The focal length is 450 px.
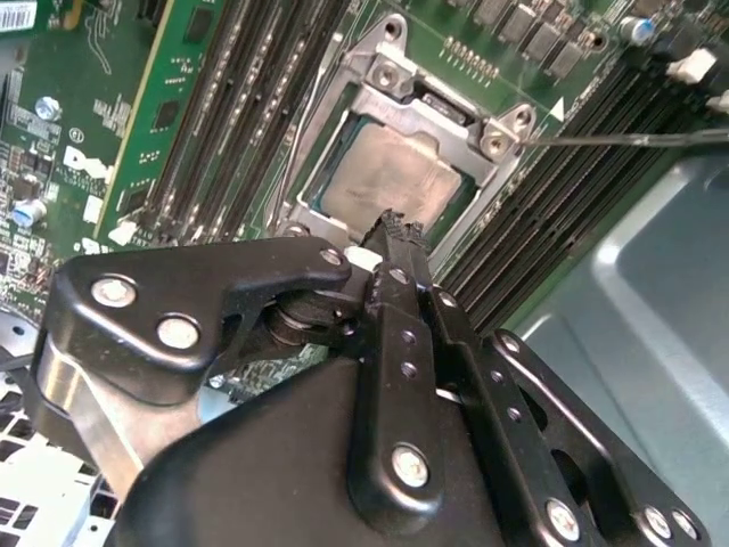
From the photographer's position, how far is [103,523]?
0.584 feet

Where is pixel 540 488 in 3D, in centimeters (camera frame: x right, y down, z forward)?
(2.7, 3.3, 6.9)

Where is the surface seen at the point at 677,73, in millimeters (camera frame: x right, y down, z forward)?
(101, -63, 143)

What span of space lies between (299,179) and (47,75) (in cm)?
9.2

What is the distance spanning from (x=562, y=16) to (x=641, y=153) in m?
0.062

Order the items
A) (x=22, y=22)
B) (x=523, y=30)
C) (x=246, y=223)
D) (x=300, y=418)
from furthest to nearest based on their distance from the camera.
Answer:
1. (x=246, y=223)
2. (x=523, y=30)
3. (x=22, y=22)
4. (x=300, y=418)

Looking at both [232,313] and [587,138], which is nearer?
[232,313]

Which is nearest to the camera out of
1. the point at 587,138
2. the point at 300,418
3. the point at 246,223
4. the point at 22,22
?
the point at 300,418

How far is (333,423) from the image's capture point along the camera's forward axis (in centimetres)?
7.1

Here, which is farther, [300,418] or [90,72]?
[90,72]

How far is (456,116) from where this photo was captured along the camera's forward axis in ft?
0.522

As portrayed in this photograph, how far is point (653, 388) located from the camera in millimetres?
145

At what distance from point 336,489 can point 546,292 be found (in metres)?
0.169

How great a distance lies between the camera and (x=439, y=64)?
0.153 meters

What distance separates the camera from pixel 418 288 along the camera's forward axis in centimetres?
12.8

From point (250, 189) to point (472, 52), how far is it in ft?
0.307

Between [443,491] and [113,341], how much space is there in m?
0.050

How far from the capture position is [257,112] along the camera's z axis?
6.26 inches

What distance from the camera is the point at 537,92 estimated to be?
15.8 centimetres

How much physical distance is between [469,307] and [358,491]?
0.510 feet

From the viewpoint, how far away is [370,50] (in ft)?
0.490

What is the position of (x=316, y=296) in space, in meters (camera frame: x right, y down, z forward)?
(-0.011, 0.006, 0.106)

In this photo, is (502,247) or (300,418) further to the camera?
(502,247)
